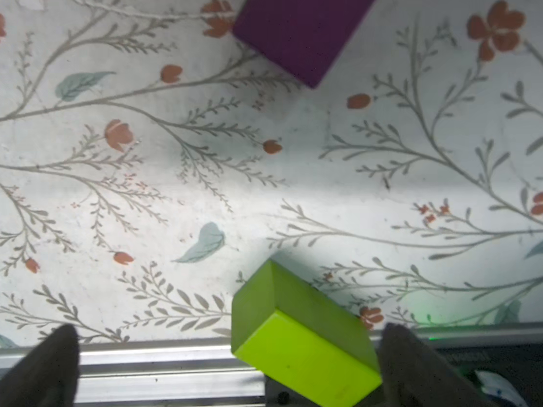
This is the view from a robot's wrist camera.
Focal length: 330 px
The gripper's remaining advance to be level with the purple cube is 3 cm.
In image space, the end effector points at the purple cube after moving up.
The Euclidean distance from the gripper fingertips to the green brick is 5 cm.
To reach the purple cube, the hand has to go right.
